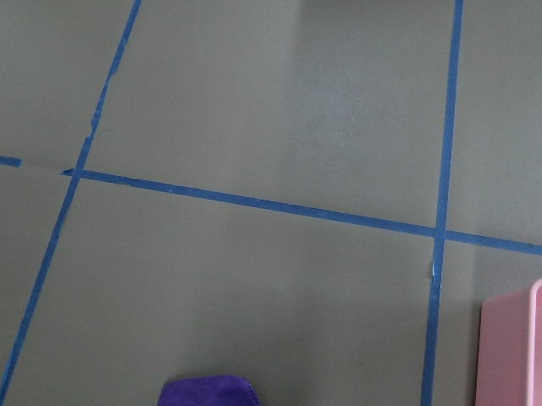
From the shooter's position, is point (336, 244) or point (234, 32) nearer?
point (336, 244)

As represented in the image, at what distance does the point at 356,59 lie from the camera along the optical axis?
462 mm

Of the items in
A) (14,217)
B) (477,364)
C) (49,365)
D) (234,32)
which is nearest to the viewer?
(477,364)

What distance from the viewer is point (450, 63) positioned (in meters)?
0.452

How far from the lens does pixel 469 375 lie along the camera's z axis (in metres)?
0.364

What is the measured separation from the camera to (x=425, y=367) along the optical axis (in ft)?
1.210

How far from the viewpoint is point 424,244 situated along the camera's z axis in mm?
399

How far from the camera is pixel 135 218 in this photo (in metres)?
0.428

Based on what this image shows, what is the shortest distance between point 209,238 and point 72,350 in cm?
17.7

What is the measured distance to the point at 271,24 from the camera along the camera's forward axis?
1.584 ft

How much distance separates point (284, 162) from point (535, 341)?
0.990 feet

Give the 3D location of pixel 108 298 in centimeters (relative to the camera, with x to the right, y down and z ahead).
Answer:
(-16.9, 10.1, 40.7)

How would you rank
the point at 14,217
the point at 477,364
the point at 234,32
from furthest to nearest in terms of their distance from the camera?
1. the point at 234,32
2. the point at 14,217
3. the point at 477,364

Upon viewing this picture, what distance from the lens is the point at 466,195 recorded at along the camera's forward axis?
409mm

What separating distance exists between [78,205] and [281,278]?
0.241 m

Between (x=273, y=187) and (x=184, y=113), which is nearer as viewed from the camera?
(x=273, y=187)

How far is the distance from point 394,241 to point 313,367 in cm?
14.9

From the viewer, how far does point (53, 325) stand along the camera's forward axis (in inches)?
15.87

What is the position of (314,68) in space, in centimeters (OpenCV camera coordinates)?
(5.1, -15.8, 46.3)

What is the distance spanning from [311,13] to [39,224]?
405mm

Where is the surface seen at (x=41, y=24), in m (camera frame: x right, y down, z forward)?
(-0.299, -0.231, 0.507)

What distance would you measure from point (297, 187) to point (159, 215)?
15.4cm

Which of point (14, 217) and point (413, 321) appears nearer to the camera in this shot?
point (413, 321)
